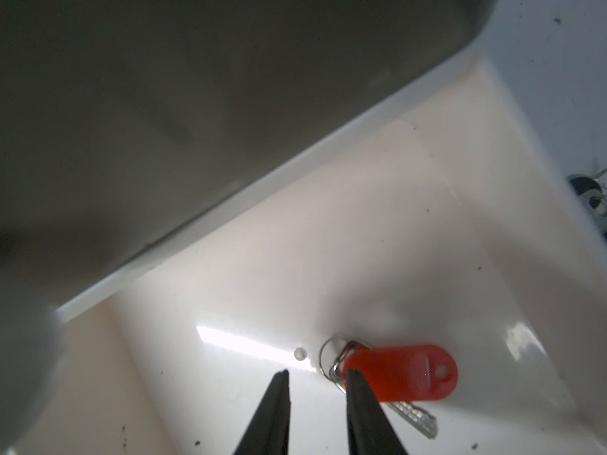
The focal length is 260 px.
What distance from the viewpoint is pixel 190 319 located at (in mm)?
146

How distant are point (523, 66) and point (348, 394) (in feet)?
0.718

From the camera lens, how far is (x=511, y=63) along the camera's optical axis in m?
0.171

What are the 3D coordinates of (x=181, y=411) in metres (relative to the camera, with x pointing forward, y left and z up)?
(0.149, 0.071, -0.101)

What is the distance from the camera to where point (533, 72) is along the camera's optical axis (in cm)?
16.7

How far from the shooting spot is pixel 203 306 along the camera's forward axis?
14.4 cm

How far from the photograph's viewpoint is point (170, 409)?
14.9 cm

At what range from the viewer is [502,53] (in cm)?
17.2

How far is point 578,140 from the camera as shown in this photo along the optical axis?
15.8cm

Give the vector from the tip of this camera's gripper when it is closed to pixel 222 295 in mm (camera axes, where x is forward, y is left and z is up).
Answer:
(48, 48, 18)

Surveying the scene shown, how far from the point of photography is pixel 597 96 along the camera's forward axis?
15.7 centimetres

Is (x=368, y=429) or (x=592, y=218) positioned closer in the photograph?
(x=368, y=429)

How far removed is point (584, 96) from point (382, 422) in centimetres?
22.2

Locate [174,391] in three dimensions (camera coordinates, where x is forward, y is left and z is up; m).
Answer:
(0.150, 0.076, -0.090)

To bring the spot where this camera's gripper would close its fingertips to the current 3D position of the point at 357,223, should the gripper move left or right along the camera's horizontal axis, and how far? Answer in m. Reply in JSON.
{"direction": "right", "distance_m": 0.027}

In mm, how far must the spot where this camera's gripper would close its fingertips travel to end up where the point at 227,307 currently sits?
67

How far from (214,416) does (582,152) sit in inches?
10.68

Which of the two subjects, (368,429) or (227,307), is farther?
(227,307)

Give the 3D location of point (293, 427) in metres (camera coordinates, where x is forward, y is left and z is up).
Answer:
(0.142, 0.005, -0.106)

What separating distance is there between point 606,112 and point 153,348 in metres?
0.306

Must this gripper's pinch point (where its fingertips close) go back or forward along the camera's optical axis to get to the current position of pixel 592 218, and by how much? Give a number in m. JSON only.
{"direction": "forward", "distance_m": 0.057}

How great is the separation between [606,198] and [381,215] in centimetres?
14.5

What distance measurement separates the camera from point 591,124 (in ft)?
0.514

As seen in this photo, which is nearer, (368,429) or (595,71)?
(368,429)

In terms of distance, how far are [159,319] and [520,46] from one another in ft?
0.921
